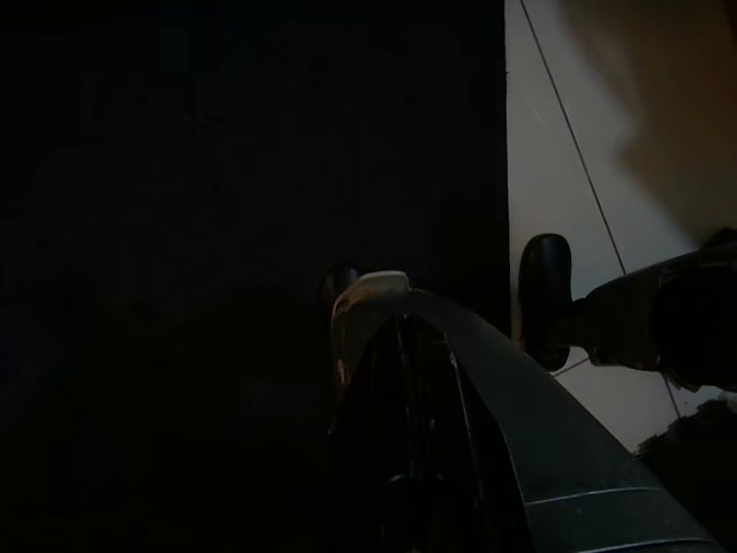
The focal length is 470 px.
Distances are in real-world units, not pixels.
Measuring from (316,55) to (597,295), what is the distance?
446mm

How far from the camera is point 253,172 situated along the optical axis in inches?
22.82

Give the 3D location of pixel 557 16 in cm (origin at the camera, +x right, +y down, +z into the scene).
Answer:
(26.6, -36.2, 66.7)

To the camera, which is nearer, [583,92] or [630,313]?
[630,313]

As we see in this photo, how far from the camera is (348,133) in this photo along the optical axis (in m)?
0.601

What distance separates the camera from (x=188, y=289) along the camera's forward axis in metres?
0.566

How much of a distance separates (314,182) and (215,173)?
121mm

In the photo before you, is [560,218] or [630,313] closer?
[630,313]

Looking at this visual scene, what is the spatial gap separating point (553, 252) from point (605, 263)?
0.375 feet

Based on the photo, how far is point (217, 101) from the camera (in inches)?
22.42

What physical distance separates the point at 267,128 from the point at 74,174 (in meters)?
0.230

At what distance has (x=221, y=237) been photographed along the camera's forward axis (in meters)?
0.573

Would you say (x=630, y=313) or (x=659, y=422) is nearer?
(x=630, y=313)

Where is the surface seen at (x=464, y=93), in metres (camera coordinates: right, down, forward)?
(0.128, -0.244, 0.646)

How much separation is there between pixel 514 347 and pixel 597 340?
0.392 meters

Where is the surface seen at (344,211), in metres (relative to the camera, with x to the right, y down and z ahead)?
(-0.035, -0.076, 0.602)

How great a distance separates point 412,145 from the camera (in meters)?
0.622

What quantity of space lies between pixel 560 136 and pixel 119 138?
0.580 m

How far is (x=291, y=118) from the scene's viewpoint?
58.7 cm

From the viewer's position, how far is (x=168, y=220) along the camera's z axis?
56.2 centimetres

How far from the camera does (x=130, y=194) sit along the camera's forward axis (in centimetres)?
55.3
